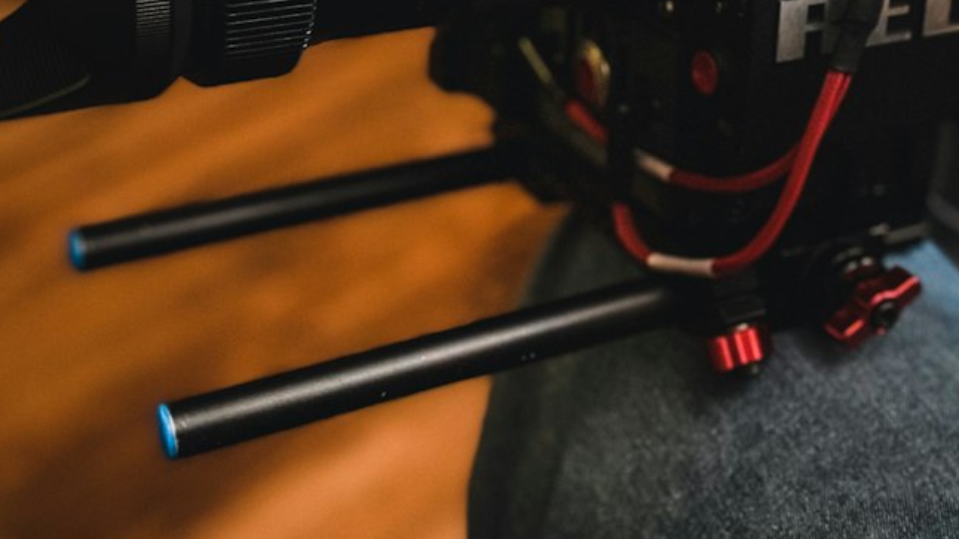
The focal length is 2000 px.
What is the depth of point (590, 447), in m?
0.529
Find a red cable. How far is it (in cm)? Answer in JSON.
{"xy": [781, 205], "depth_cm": 50.9}
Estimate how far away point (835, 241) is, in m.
0.553
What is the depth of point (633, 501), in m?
0.509
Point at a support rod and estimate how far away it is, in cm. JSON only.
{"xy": [411, 366], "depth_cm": 47.4}
